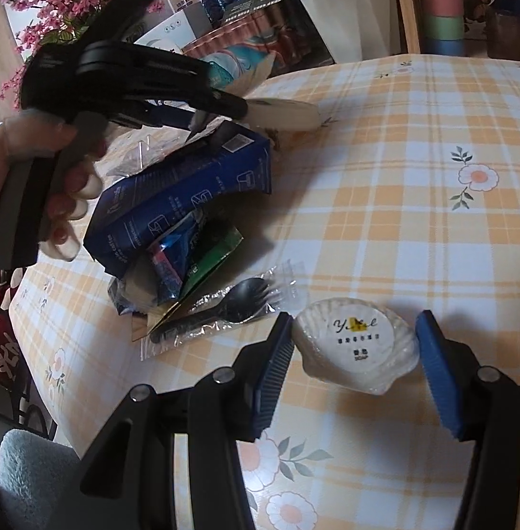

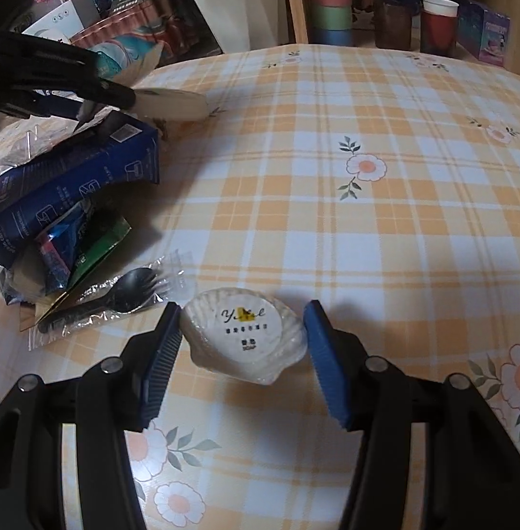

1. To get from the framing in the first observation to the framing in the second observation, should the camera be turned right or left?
right
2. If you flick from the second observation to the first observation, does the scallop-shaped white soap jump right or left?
right
